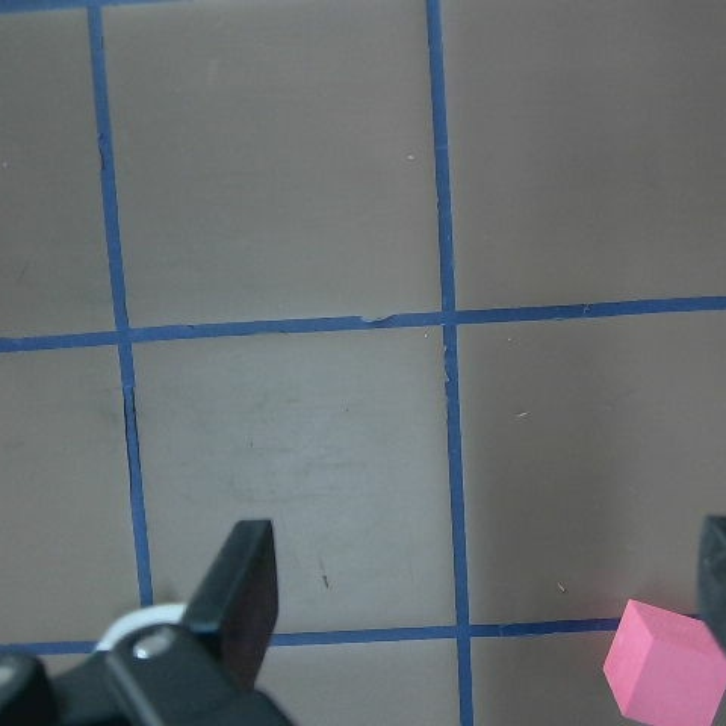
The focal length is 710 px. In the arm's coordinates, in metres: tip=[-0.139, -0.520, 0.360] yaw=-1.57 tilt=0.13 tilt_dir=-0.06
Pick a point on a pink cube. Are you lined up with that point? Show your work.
Pink cube: at (667, 669)
Spot straight below the gripper: (459, 377)
Gap right in the image ≈ 0.133 m
Gap up in the image ≈ -0.186 m
Image right, in the arm's axes = (cos(yaw), sin(yaw)) = (cos(-1.57), sin(-1.57)) = (0.001, -1.000)
Image up, in the arm's axes = (-sin(yaw), cos(yaw)) = (1.000, 0.001)
Move = gap right × image right + gap up × image up = 0.133 × (0.001, -1.000) + (-0.186) × (1.000, 0.001) = (-0.186, -0.133) m
Goal = tip + move = (-0.139, -0.520) + (-0.186, -0.133) = (-0.325, -0.653) m
Length of the move = √((-0.186)² + (-0.133)²) = 0.229 m
Lined up (within 0.02 m)? 0.229 ≥ 0.02, so no
